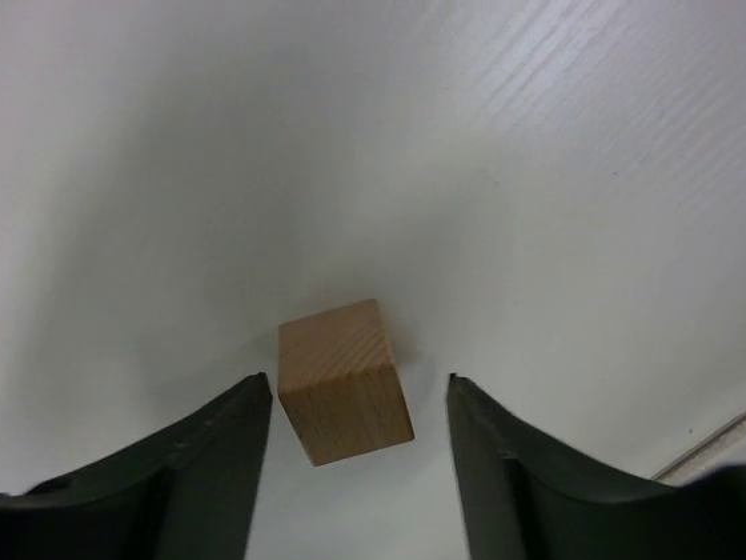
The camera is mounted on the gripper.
What would you say the width of the tan wood cube at column 344, row 380 is? Round it.
3 centimetres
I want to know how far the white table at column 548, row 175 is from the camera. Round it.
13 centimetres
